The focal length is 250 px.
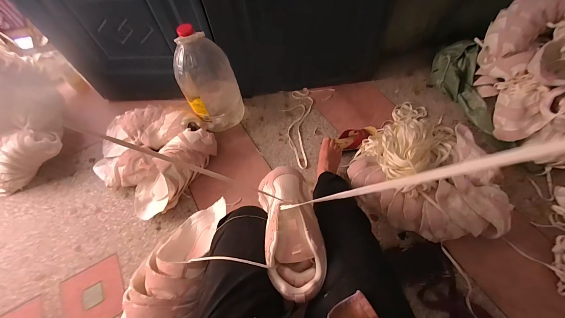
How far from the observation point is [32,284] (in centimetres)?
79.9

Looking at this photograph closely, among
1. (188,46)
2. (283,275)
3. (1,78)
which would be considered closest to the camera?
(283,275)

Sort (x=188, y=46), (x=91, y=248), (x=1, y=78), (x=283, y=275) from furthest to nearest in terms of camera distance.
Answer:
(x=1, y=78)
(x=91, y=248)
(x=188, y=46)
(x=283, y=275)

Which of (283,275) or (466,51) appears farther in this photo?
(466,51)

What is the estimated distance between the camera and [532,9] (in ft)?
2.855

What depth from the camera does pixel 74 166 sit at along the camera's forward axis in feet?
3.313

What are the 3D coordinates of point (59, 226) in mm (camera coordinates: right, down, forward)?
(-798, 240, 894)

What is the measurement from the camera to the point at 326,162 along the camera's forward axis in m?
0.869

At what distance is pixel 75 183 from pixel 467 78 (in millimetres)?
1657

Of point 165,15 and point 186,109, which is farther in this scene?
point 186,109

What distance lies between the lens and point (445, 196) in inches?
28.43

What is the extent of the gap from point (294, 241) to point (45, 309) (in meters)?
0.887

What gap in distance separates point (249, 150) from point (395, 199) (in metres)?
0.574

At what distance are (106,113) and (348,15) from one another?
1175 millimetres

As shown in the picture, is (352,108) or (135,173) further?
(352,108)

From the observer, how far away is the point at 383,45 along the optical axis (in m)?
1.015

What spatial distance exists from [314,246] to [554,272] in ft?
2.757

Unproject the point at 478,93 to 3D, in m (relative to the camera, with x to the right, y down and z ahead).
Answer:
(0.791, -0.264, 1.006)

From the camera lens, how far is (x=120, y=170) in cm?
87.9

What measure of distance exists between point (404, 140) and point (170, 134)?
32.91 inches

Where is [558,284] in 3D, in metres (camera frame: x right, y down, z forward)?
(0.810, 0.369, 0.733)

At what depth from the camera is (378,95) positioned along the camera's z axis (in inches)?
44.15

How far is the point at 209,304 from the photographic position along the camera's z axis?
37.6 cm
